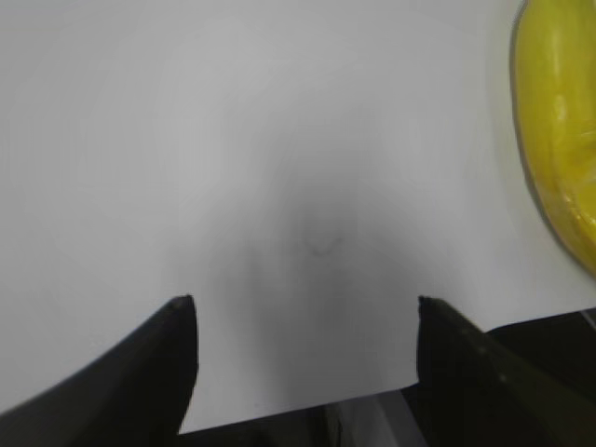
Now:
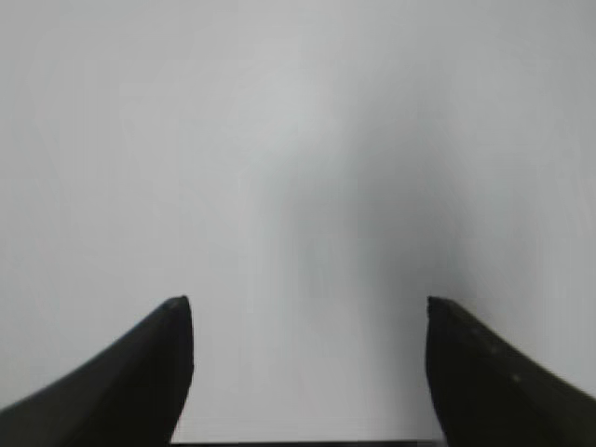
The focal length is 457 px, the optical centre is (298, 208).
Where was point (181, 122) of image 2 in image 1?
out of view
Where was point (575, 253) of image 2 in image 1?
[455, 184]
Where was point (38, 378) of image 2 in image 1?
out of view
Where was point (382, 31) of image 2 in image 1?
out of view
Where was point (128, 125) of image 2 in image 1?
out of view
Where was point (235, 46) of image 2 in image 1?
out of view
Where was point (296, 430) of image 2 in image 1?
out of view
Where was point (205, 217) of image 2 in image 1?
out of view
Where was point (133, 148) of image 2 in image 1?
out of view
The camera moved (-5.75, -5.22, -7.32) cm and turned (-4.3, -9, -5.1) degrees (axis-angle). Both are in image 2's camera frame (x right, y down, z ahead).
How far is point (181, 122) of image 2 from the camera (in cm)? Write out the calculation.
Same point in image 1: out of view, so can't triangulate
Estimated depth: about 28.7 cm
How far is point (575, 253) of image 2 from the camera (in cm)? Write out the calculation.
Same point in image 1: (455, 184)
Lens distortion: small
With the camera's turn undone = (455, 184) rotated by (4.3, 9, 5.1) degrees = (545, 165)
Shift in y = 165 - 253 = -88 px
Pixels from centre = 165 - 208 = -43 px
Depth = (focal length * move down - pixels from centre * move ahead) / shift = (457 * (-5.22) - (-43) * (-7.32)) / (-88) = (-2385.54 - 314.76) / (-88) = -2700.3 / (-88) = 30.7 cm
